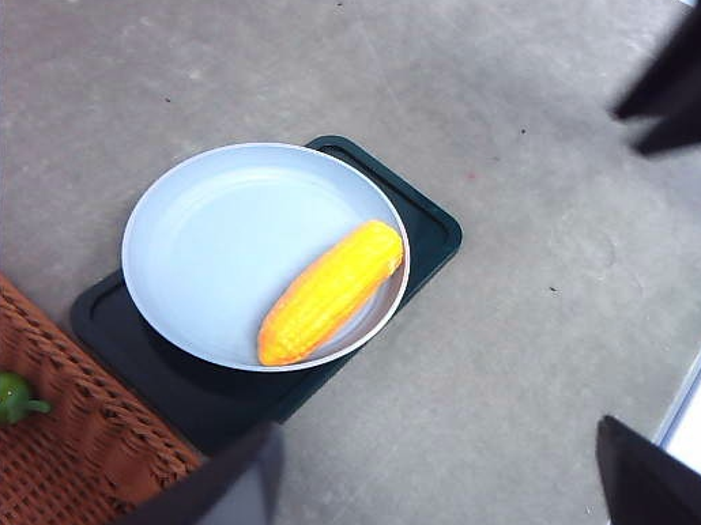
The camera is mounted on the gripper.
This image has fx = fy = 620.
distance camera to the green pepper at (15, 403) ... 13.8 inches
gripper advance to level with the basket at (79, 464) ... 8.0 inches
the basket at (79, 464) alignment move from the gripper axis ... left by 8.5 inches / down by 6.2 inches
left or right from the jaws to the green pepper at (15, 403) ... left
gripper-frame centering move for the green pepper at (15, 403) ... left by 9.5 inches / down by 4.5 inches
